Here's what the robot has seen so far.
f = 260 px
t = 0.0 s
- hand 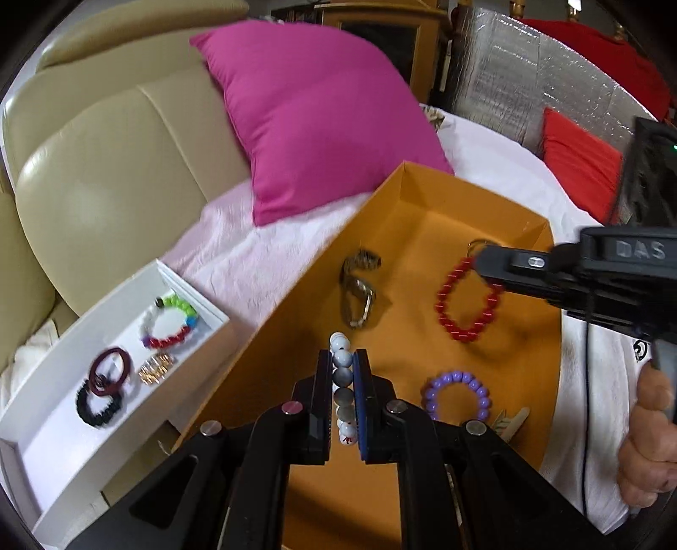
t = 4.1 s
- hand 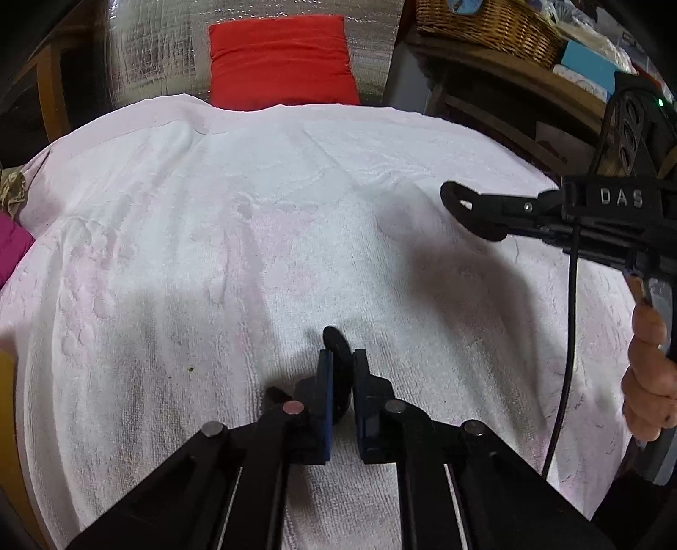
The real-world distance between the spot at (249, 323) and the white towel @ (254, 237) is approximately 0.06 m.
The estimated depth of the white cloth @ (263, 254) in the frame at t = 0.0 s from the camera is 0.27 m.
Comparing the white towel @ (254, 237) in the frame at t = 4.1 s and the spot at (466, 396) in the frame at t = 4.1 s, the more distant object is the white towel @ (254, 237) in the frame at t = 4.1 s.
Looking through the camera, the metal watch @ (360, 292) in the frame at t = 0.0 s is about 0.21 m away.
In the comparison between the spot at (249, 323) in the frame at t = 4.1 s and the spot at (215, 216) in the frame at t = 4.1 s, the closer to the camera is the spot at (249, 323) in the frame at t = 4.1 s.
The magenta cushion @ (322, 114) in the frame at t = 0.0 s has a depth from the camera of 0.25 m.
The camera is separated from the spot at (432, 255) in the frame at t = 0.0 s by 0.26 m.
